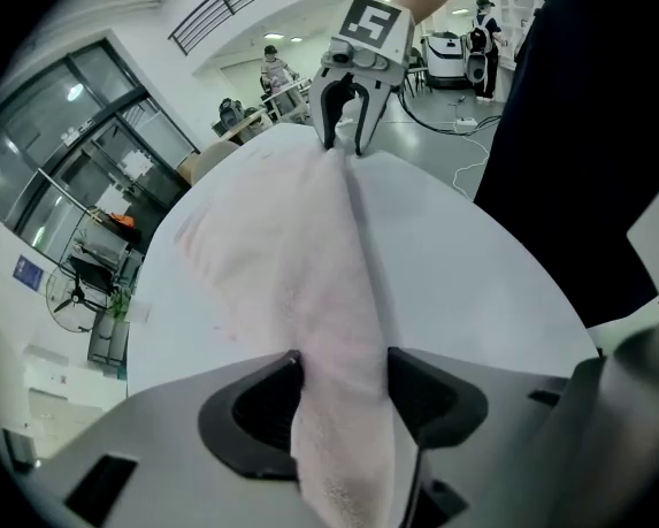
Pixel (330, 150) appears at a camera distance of 23 cm.
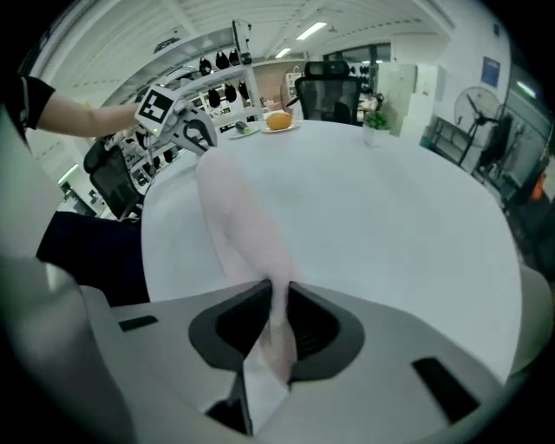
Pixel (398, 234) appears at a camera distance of 13 cm.
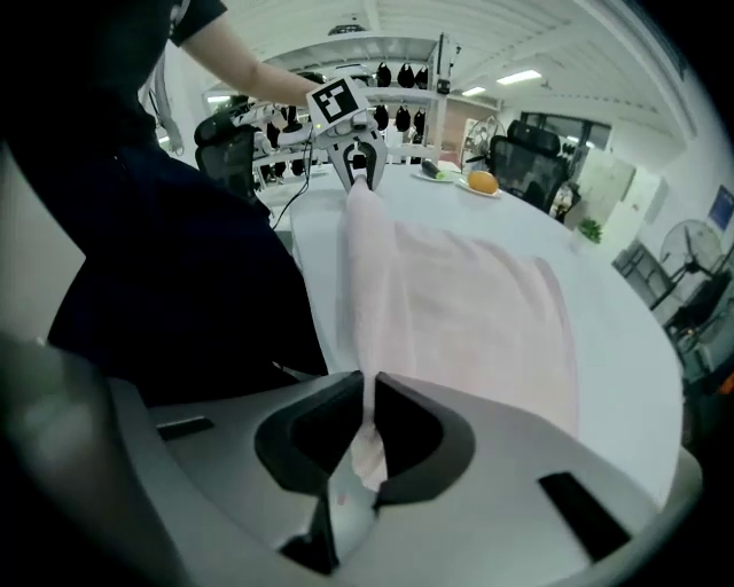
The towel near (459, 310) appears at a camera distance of 17 cm.
